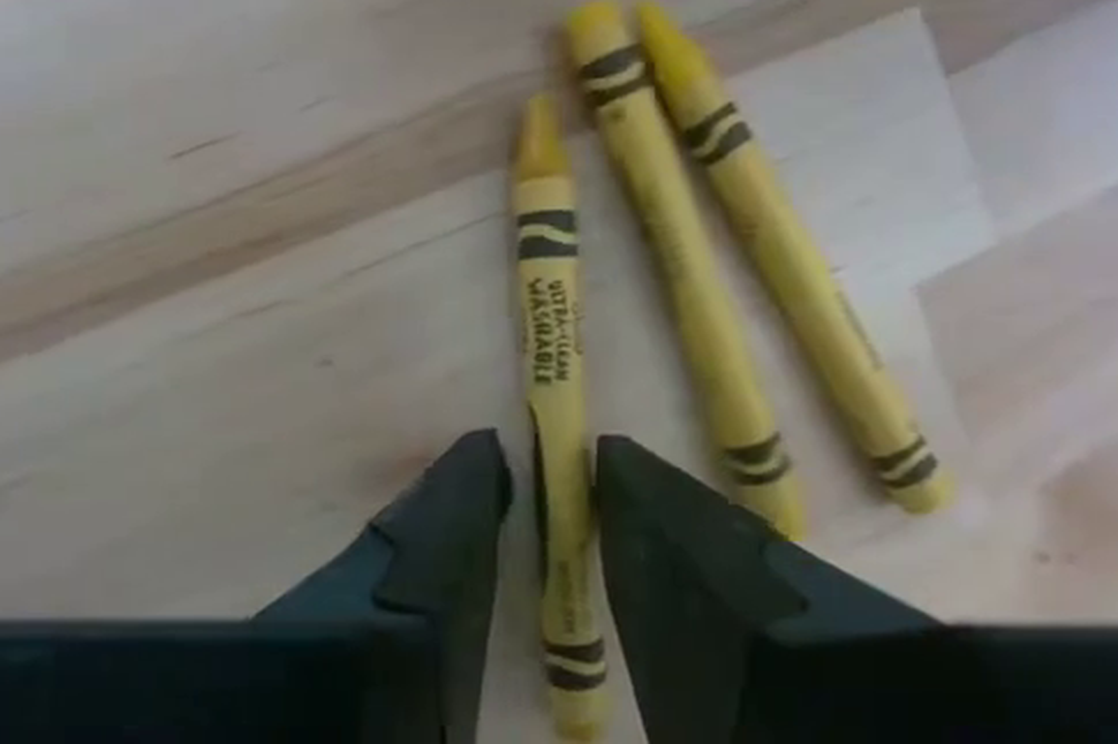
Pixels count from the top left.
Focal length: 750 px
Query: Tell me how far into the scene the yellow crayon near (771, 229) sits, measured from the camera. I need it in metres. No need to be exact.
Result: around 0.11m
Query: The yellow crayon near (771, 229) — how long is it, in metres? No need to be exact.
Result: around 0.09m
